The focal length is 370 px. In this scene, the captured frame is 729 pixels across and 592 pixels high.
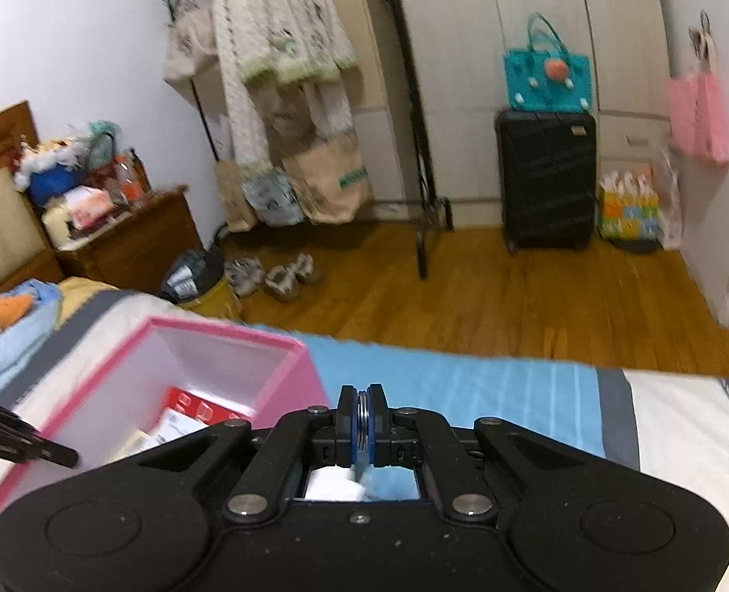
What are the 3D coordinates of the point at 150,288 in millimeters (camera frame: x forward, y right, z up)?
(1039, -656, 28)

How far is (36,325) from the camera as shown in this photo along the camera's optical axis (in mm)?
583

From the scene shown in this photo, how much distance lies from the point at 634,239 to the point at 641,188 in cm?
20.8

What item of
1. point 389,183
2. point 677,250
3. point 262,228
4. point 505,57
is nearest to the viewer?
point 505,57

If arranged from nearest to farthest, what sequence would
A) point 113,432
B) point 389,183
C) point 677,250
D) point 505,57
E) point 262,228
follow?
point 113,432
point 505,57
point 677,250
point 389,183
point 262,228

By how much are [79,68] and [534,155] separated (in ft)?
5.547

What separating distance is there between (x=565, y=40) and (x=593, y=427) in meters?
1.408

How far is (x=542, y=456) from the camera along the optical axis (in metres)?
0.074

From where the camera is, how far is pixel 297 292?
1346 millimetres

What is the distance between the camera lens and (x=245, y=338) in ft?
0.928

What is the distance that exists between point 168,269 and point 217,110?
2.897 ft

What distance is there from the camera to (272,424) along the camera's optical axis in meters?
0.222

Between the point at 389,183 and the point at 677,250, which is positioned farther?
the point at 389,183

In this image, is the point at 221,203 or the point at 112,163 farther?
the point at 221,203

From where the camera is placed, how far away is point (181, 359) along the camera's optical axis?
0.361 m

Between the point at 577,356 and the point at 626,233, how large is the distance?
2.415ft

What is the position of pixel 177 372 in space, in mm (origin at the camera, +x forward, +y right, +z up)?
(372, -203, -82)

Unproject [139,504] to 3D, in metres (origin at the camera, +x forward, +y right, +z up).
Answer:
(0.049, -0.038, -0.035)

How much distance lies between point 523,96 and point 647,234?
74.7cm

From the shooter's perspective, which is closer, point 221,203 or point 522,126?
point 522,126

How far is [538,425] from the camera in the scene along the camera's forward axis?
0.269m

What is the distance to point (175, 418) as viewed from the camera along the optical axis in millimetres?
329

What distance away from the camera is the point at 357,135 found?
61.22 inches
